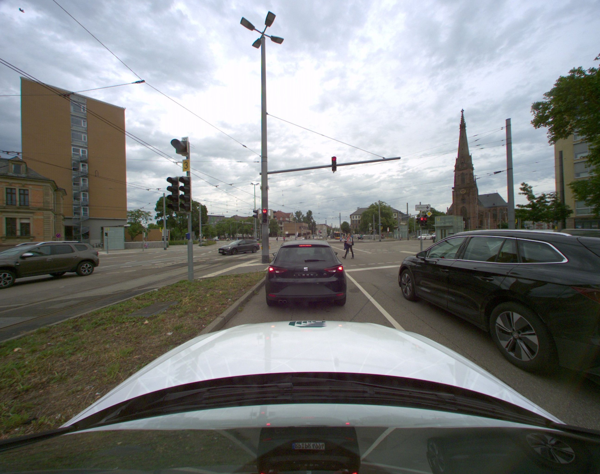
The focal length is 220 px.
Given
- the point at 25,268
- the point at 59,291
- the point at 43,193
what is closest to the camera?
the point at 59,291

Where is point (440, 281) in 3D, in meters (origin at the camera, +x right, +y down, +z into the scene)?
(2.45, 0.81, 4.04)

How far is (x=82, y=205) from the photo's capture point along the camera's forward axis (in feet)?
177

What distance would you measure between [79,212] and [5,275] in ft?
216

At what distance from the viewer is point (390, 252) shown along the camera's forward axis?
2172 cm

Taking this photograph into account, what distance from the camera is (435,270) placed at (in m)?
4.11

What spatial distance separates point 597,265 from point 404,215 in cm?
5480

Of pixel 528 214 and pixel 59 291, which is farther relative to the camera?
pixel 528 214

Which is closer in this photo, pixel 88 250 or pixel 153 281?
pixel 153 281

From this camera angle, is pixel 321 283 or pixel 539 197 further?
pixel 539 197

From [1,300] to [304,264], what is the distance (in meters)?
8.48

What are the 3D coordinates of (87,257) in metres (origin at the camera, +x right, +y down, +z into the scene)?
(-10.50, 1.03, 10.88)

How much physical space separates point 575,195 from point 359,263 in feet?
109

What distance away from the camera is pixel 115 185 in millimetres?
60622

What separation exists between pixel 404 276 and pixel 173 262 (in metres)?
16.3

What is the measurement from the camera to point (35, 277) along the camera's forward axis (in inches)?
353

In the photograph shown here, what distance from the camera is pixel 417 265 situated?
482 centimetres

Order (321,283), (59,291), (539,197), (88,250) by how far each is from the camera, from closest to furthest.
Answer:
(321,283)
(59,291)
(88,250)
(539,197)

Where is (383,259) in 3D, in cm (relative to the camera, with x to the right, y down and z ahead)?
(528, 158, 1490)

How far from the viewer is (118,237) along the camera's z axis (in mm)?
41341

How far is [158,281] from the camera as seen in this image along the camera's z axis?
342 inches

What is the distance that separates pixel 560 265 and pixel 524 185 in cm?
2616

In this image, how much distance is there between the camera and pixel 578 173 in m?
33.8
